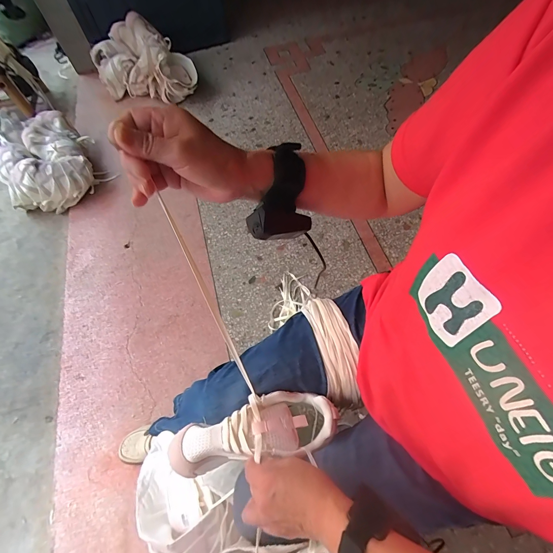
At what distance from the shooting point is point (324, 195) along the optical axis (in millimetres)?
346

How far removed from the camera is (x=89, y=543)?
769 mm

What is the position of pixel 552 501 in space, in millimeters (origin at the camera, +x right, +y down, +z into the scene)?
(178, 145, 199)

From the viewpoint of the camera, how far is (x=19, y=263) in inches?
55.22

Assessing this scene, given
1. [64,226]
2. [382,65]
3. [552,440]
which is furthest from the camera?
[382,65]

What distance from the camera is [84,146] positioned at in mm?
1709

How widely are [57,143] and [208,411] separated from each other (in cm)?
173.8

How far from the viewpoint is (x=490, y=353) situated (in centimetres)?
22.3

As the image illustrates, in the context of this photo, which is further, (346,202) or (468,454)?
(346,202)

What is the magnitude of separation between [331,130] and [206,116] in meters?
0.732

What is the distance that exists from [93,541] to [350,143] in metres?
1.713

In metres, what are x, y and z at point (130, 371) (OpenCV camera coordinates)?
(-0.453, 0.296, 0.962)

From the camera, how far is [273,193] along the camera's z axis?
310mm

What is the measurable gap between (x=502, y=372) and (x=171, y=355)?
906 mm

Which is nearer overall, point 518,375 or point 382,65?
point 518,375

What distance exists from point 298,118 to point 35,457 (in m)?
1.766

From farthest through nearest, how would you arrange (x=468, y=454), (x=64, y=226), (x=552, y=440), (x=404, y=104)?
(x=404, y=104) > (x=64, y=226) > (x=468, y=454) > (x=552, y=440)

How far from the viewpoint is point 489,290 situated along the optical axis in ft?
0.710

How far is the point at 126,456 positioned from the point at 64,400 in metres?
0.309

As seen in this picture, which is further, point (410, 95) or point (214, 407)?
point (410, 95)

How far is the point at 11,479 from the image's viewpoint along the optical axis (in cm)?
88.8

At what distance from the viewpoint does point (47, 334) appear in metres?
1.106

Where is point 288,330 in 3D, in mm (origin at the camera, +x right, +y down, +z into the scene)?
(21, 90, 516)
